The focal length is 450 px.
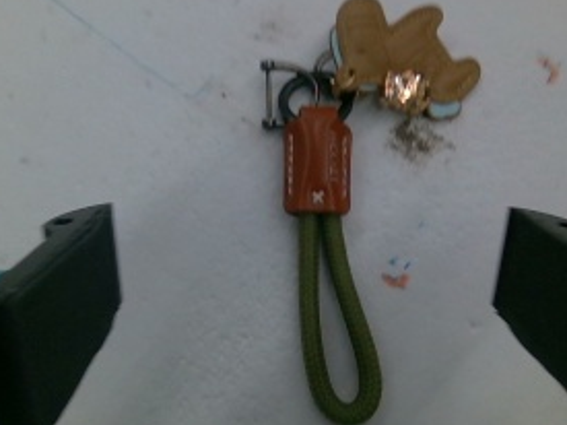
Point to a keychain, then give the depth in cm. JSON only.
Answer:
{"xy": [318, 168], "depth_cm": 15.2}

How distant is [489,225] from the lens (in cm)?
15.9

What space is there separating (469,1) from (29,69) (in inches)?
7.21

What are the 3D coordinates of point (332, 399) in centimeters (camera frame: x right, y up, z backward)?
(1.6, -6.0, -14.5)

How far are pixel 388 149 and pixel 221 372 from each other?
0.099 metres

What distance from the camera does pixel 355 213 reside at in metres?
0.162

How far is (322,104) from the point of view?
16.8 centimetres

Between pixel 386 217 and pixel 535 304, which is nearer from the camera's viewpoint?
pixel 535 304

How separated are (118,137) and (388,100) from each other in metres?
0.105

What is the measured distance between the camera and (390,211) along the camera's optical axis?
162 mm

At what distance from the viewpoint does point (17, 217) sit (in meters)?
0.170

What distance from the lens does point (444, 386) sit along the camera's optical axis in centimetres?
14.9

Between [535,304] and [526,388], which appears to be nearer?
[535,304]

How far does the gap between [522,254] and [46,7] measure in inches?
8.19

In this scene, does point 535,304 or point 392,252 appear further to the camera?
point 392,252

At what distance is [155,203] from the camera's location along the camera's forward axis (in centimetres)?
16.8

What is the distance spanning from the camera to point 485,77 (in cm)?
17.0

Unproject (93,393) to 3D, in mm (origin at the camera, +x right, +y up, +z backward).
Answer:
(-67, -63, -154)

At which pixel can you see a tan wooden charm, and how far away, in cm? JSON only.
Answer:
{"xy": [401, 50], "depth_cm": 16.3}
